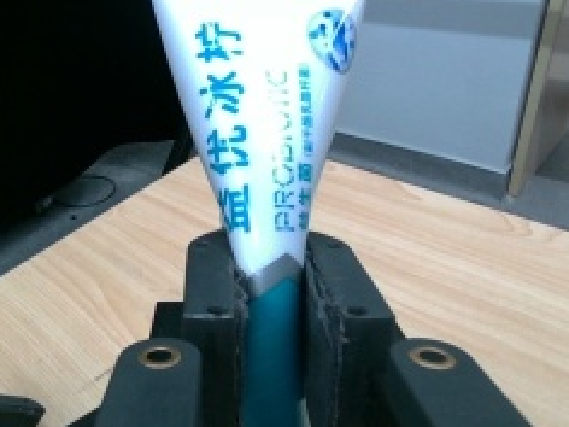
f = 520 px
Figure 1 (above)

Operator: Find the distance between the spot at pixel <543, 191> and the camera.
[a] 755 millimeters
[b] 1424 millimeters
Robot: [b]
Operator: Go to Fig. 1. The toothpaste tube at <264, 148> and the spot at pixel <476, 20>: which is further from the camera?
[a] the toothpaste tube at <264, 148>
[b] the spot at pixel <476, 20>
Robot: [b]
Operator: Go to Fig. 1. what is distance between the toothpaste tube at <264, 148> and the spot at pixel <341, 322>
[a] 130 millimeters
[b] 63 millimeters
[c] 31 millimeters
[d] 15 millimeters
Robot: [c]
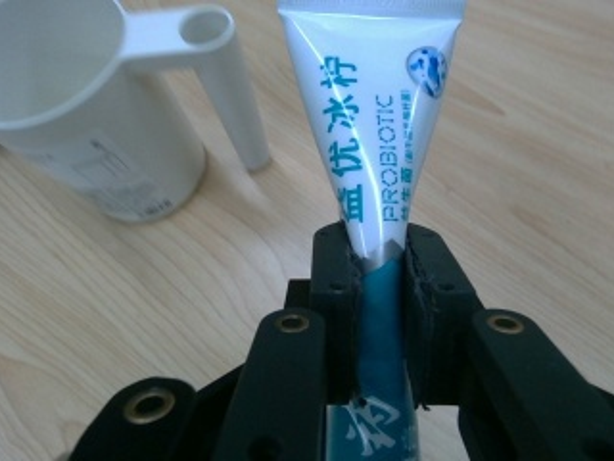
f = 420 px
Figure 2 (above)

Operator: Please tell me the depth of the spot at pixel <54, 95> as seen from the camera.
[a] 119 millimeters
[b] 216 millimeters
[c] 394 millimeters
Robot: [b]
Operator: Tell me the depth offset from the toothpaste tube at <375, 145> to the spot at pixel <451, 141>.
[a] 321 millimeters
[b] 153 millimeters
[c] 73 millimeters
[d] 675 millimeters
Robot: [b]
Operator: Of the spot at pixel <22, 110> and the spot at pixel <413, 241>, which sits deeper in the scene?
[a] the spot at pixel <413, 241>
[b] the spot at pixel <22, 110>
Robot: [b]
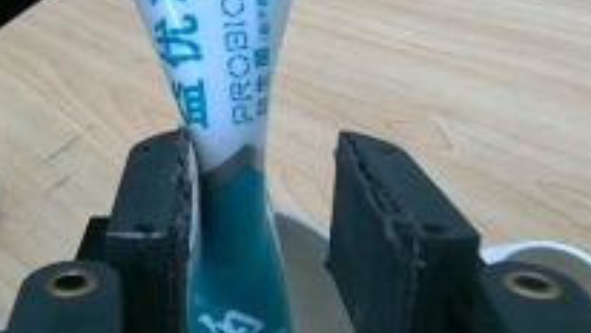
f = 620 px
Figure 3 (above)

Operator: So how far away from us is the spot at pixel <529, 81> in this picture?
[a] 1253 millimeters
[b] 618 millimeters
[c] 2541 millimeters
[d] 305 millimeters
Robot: [d]
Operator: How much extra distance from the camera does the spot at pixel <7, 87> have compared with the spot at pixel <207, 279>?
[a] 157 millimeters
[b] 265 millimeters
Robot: [b]
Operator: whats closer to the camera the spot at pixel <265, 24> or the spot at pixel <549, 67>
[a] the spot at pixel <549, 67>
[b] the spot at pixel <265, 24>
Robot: [b]
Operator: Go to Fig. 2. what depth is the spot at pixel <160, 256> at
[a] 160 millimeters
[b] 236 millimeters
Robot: [b]
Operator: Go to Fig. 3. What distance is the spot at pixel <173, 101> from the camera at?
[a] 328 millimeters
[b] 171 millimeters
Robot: [a]
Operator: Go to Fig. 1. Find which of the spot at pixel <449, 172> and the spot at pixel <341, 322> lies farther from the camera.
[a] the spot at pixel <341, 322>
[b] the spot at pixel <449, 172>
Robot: [b]
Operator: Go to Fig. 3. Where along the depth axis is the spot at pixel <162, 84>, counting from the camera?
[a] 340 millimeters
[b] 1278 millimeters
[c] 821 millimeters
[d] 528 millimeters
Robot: [a]
